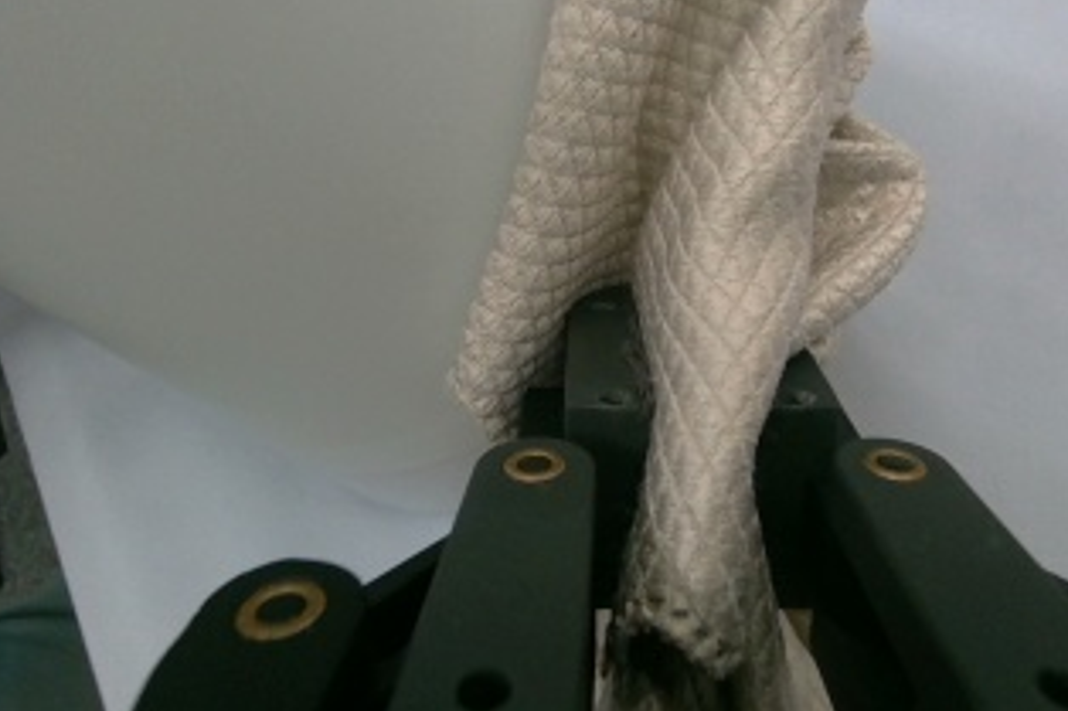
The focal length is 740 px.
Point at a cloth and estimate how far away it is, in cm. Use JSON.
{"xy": [709, 188], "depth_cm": 8.2}
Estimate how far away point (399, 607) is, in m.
0.07
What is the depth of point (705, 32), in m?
0.08
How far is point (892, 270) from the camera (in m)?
0.09
